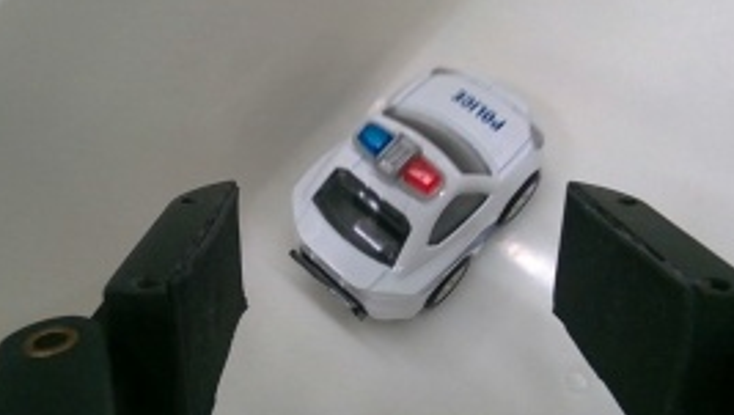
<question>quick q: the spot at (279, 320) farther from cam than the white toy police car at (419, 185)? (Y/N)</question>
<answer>Y.</answer>
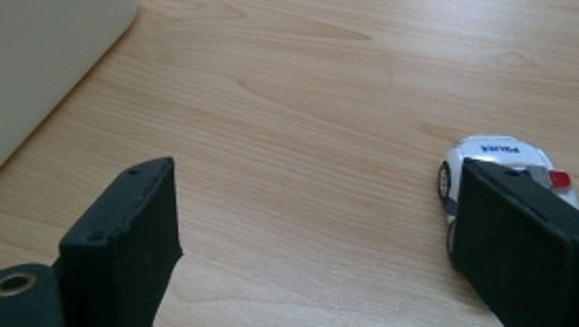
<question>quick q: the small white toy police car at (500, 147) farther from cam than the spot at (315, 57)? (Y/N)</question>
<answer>N.</answer>
